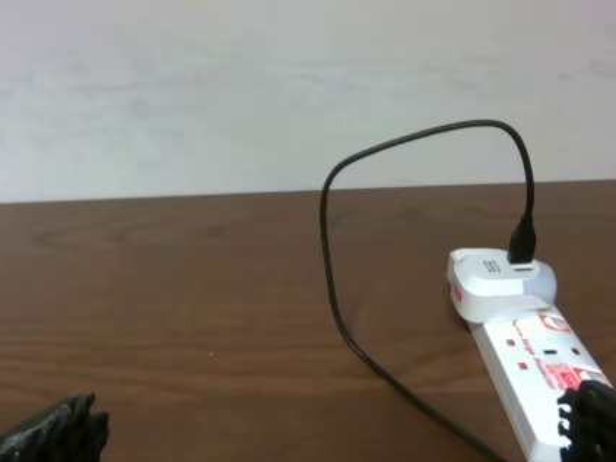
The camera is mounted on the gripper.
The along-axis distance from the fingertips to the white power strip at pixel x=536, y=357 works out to 17.4 cm.
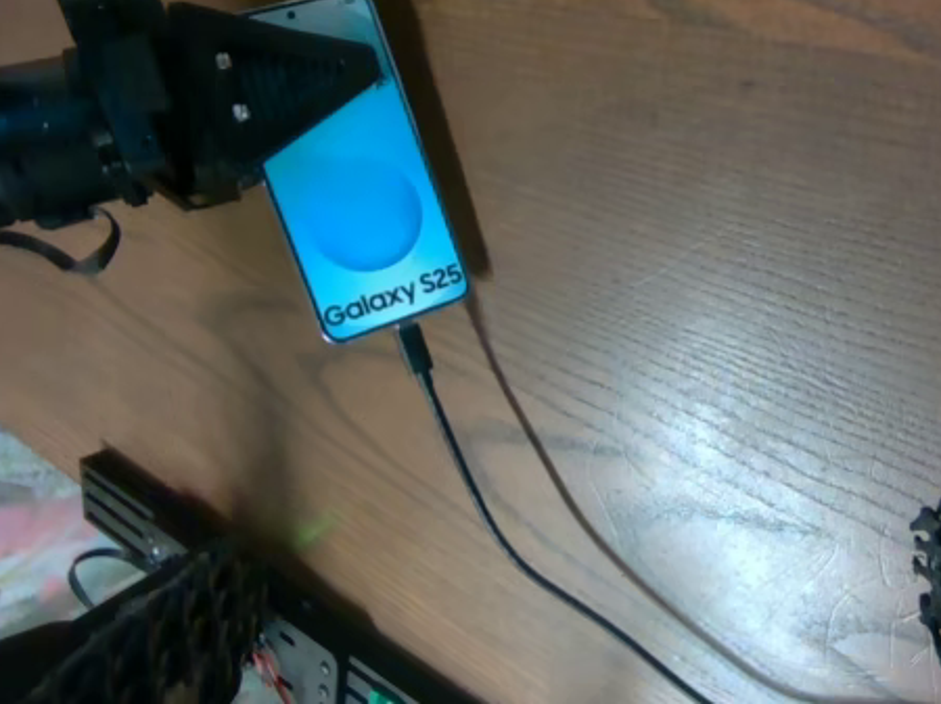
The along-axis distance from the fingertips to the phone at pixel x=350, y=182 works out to 21.9 cm.
